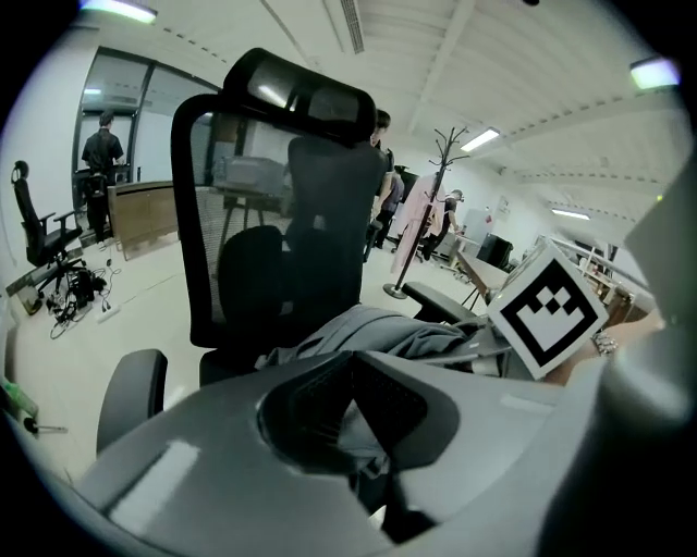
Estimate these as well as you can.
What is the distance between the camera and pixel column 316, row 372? 2.8 inches
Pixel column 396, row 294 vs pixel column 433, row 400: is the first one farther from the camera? yes
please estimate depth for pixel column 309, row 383 2.6 inches
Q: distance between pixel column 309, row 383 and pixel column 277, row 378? 0.6 inches
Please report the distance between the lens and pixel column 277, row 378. 2.4 inches
